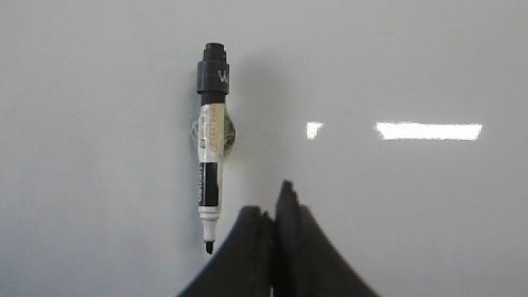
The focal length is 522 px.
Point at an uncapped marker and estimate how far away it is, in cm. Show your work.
Pixel: (209, 154)
Endpoints: (197, 148), (224, 148)
Size in pixels = 224 - 197 = 27 px
Real size ≈ 1.7 cm
Depth = focal length · real size / size in pixels = 522 · 1.7 / 27 = 32.9 cm
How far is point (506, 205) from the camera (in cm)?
36.5
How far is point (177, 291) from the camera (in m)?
0.36
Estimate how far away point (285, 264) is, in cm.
10.5
